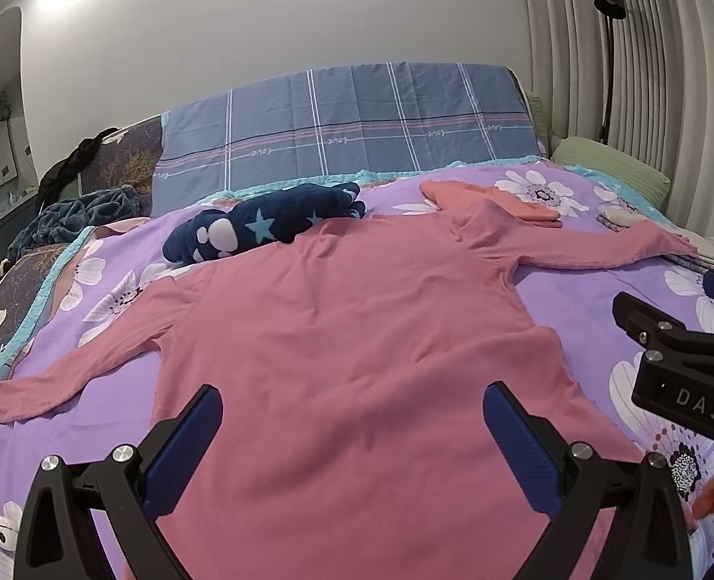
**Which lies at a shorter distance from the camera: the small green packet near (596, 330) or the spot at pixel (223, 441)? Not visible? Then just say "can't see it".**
can't see it

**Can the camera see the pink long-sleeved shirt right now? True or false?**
True

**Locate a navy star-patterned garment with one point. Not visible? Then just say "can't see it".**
(261, 220)

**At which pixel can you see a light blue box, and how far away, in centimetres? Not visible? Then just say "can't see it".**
can't see it

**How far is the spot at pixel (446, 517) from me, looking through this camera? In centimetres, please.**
About 15.5 cm

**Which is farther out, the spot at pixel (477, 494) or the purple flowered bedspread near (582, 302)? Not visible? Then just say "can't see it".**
The purple flowered bedspread near (582, 302)

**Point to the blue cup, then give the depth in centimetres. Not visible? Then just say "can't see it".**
can't see it

